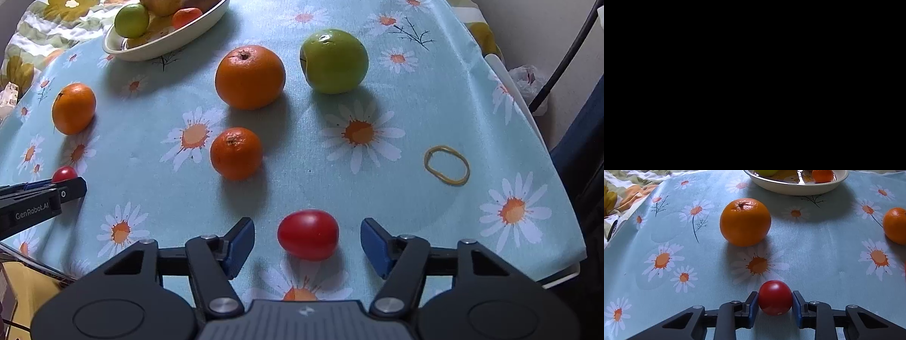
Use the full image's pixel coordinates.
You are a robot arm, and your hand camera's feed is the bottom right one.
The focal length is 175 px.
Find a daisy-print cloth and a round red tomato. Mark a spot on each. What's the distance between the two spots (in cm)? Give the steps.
Daisy-print cloth: at (825, 244), depth ≈ 21.1 cm
Round red tomato: at (775, 297), depth ≈ 13.7 cm
Offset across the image ≈ 7.9 cm
Depth offset = 21.1 − 13.7 = 7.4 cm
Total distance = √(offset across the image² + depth offset²) = √(7.9² + 7.4²) = 10.8 cm
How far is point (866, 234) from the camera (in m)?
0.222
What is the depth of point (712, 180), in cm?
32.0
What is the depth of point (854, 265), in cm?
19.1
